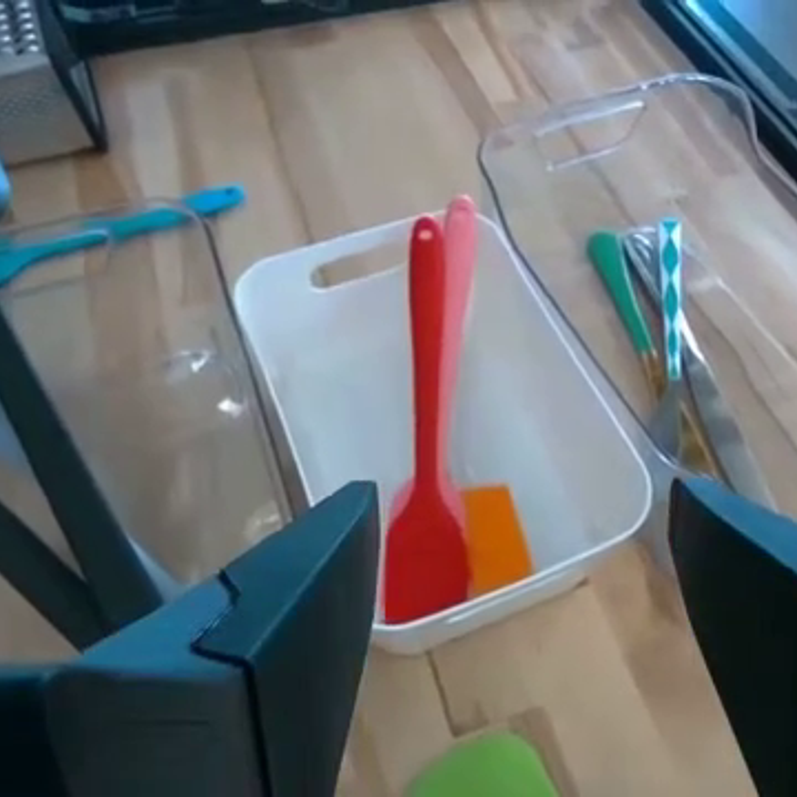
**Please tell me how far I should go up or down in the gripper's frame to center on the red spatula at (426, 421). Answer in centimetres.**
Down: 8.2 cm

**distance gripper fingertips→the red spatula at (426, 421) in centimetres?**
Roughly 24.6 cm

